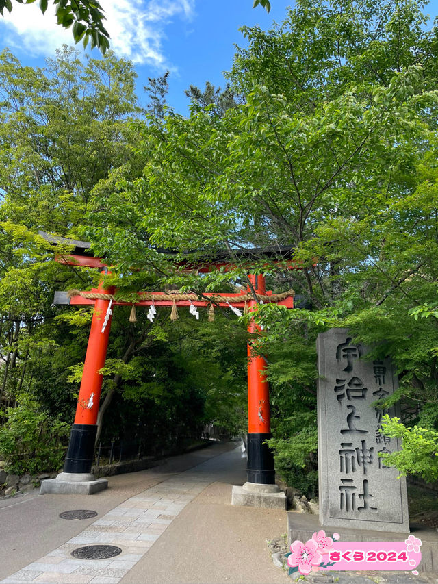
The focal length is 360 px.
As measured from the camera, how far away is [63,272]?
37.9 feet

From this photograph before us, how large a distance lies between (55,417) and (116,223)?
22.1 feet

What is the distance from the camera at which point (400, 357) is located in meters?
5.23

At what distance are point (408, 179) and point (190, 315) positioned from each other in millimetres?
8083

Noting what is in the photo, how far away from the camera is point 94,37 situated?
11.3ft

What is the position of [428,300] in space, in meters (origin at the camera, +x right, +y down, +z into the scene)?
(3.14, 0.13, 5.39)

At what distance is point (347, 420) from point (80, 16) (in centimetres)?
663

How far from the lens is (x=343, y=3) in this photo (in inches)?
367

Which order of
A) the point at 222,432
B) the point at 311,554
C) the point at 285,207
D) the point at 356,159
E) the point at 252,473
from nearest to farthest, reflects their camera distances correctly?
1. the point at 311,554
2. the point at 356,159
3. the point at 285,207
4. the point at 252,473
5. the point at 222,432

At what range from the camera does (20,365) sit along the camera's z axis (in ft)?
40.7

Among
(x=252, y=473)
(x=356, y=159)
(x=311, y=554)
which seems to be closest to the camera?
(x=311, y=554)

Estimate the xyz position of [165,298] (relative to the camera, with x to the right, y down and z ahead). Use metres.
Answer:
(-1.54, 0.20, 10.43)

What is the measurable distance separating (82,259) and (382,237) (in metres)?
8.61

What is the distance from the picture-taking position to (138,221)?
10422 mm

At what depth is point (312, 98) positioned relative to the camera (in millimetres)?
9500

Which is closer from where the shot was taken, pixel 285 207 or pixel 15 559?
pixel 15 559

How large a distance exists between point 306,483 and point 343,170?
774 centimetres

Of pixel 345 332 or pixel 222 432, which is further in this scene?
pixel 222 432

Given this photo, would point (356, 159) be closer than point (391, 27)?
Yes

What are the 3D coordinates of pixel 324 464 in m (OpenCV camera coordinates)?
(1.78, 2.92, 6.07)

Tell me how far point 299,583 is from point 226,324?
615 cm

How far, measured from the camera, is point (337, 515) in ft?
18.9

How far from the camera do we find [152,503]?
8.27 meters
